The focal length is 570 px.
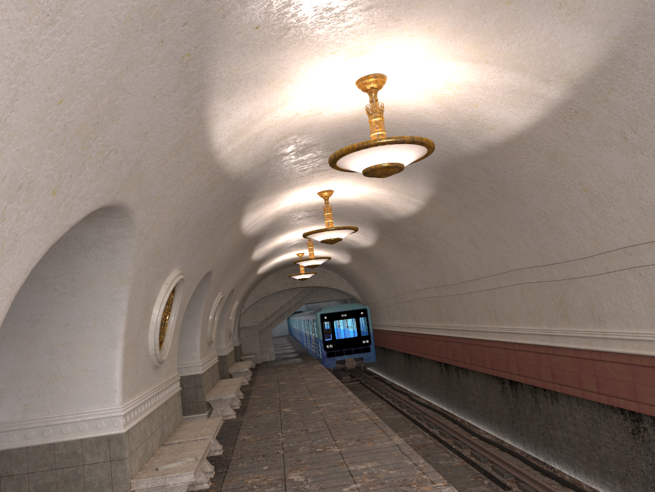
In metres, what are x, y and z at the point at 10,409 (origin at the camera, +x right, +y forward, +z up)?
(-3.00, 5.38, -1.55)

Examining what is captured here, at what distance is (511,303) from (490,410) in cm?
307

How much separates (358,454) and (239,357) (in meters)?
16.4

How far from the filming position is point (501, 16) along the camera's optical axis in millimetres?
4308

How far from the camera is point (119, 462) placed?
5399mm

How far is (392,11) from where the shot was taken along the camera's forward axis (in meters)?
4.20

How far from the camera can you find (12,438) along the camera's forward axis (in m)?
5.33

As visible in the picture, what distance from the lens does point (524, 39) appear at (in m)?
4.55

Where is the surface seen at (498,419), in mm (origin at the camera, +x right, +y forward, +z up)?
(3355, 11122, -3392)

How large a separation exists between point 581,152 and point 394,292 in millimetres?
12306

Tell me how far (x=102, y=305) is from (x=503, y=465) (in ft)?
22.7

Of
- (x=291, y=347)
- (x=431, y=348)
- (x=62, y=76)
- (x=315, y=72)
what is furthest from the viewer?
(x=291, y=347)

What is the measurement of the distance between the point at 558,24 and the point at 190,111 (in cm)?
282

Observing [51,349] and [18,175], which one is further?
[51,349]

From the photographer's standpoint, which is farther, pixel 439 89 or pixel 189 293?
pixel 189 293

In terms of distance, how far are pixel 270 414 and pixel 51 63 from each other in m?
9.85

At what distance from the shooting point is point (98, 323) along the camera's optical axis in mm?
5438

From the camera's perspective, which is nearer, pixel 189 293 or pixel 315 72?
pixel 315 72

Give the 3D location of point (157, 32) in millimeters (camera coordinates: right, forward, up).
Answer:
(-900, 3007, 1131)

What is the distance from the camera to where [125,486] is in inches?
212

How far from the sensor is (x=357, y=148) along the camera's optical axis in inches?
194

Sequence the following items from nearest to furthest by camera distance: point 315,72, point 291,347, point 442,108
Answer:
1. point 315,72
2. point 442,108
3. point 291,347

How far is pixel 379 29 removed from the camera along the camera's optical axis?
445 centimetres
